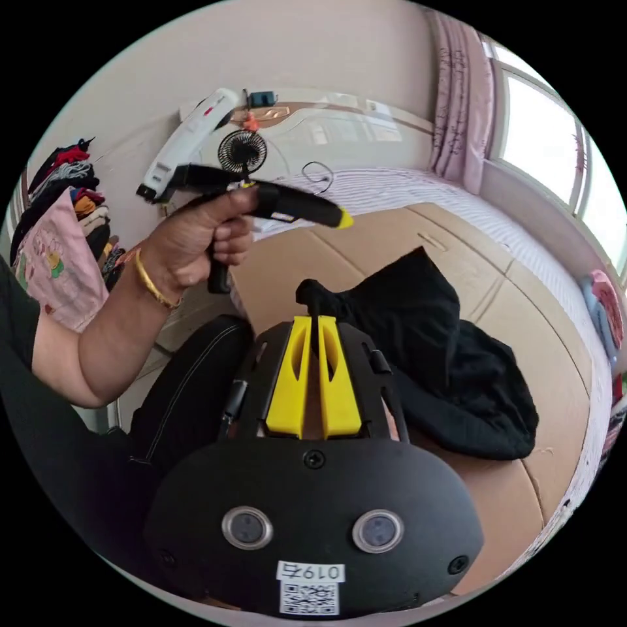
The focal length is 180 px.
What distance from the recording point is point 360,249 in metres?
0.49

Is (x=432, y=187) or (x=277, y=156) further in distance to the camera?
(x=432, y=187)

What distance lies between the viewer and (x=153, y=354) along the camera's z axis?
0.91 m

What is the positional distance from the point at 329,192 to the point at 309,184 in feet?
0.53

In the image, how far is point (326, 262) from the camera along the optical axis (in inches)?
17.92

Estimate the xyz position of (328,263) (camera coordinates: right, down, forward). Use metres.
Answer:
(0.035, -0.138, 0.455)

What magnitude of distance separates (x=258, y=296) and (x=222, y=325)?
10.3 centimetres

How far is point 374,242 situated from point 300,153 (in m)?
0.88

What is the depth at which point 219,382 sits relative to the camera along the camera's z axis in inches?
12.78

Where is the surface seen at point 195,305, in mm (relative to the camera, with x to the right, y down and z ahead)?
(-673, -65, 907)

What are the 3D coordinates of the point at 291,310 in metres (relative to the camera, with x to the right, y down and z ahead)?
(-0.047, -0.014, 0.371)

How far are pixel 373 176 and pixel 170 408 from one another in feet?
5.21

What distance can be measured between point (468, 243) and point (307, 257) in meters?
0.66

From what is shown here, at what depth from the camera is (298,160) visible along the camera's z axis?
0.88m

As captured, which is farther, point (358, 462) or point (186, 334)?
point (186, 334)

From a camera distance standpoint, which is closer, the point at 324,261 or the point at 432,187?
the point at 324,261

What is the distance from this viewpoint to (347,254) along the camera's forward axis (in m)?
0.48

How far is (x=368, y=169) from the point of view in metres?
1.10

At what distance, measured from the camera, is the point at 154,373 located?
3.109 feet

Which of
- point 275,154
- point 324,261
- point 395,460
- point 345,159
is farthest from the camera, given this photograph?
point 345,159

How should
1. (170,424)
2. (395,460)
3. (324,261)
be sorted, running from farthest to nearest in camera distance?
(324,261), (170,424), (395,460)

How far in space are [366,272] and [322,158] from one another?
1061 millimetres

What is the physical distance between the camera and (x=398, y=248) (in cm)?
50.6
